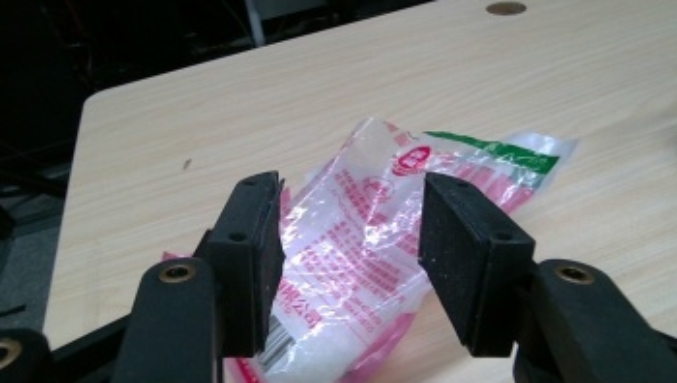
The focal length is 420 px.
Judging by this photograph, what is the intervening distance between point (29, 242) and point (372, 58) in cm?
122.9

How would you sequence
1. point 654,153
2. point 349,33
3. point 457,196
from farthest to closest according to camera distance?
point 349,33 → point 654,153 → point 457,196

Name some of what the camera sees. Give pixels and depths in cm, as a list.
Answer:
- bag [368,256]: 22.5 cm

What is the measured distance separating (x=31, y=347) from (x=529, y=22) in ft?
1.94

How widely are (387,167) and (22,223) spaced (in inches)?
56.39

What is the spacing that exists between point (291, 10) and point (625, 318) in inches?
69.80

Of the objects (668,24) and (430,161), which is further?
(668,24)

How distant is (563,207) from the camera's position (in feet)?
0.97

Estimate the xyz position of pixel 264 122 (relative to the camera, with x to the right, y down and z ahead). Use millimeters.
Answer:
(-74, -68, 417)

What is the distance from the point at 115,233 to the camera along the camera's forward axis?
1.050ft

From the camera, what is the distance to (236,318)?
7.8 cm

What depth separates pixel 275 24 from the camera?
182.5cm

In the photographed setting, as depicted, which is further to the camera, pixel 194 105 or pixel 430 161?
pixel 194 105

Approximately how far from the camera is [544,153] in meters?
0.23

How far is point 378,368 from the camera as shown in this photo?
0.727ft

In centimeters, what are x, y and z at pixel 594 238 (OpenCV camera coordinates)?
(16.4, 3.1, 27.3)

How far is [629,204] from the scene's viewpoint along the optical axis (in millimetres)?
292

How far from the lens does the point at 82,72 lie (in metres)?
1.61
